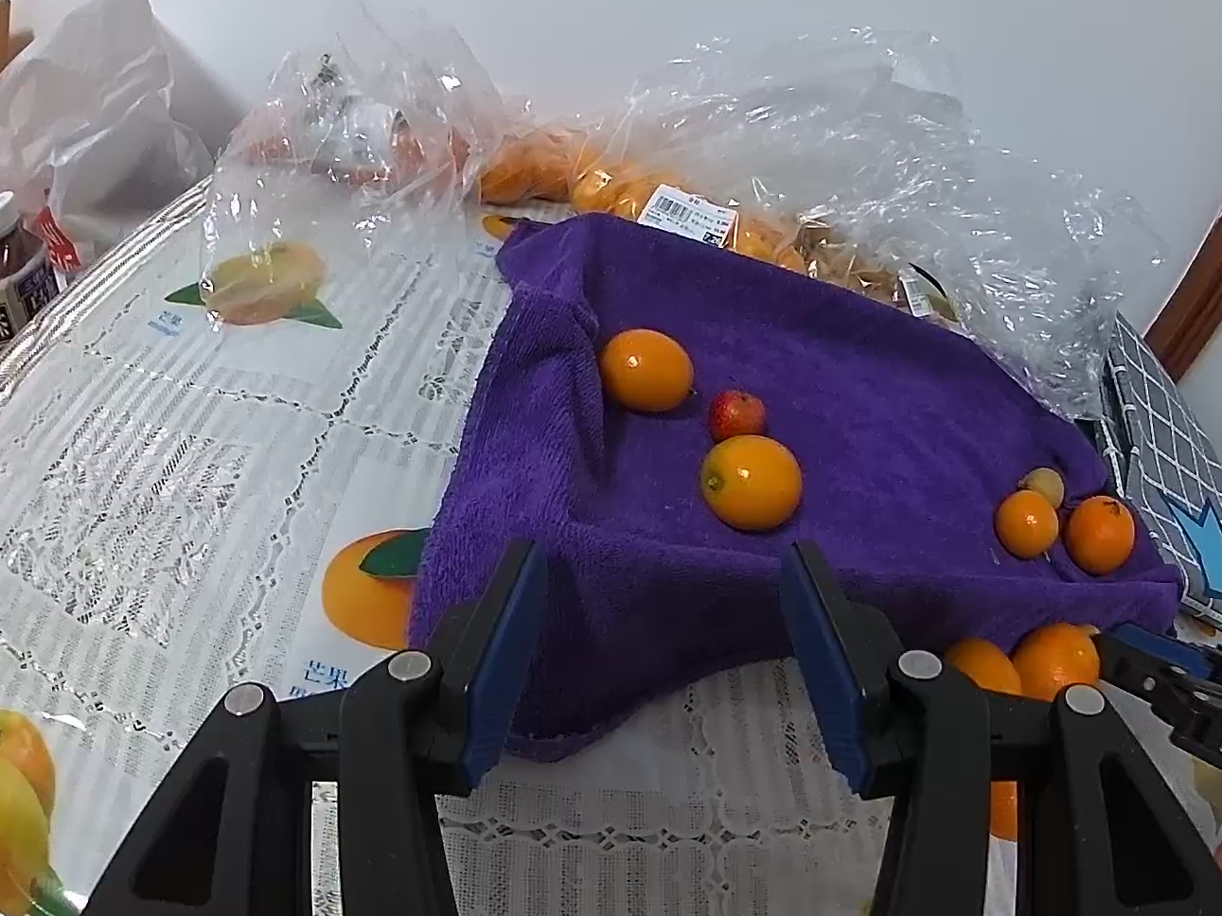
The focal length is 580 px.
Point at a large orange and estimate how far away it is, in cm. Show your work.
Location: (644, 369)
Opposite edges: (646, 328), (646, 412)
Span in the image = 412 − 328 = 84 px
Real span ≈ 3.1 cm
Depth = focal length × real span ÷ span in the image = 580 × 3.1 ÷ 84 = 21.4 cm
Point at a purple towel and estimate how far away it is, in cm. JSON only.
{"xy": [907, 429], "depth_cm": 29.1}
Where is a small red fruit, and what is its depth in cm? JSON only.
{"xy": [738, 412], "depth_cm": 22.2}
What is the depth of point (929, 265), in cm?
37.0
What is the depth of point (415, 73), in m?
0.261
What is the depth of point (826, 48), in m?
0.315
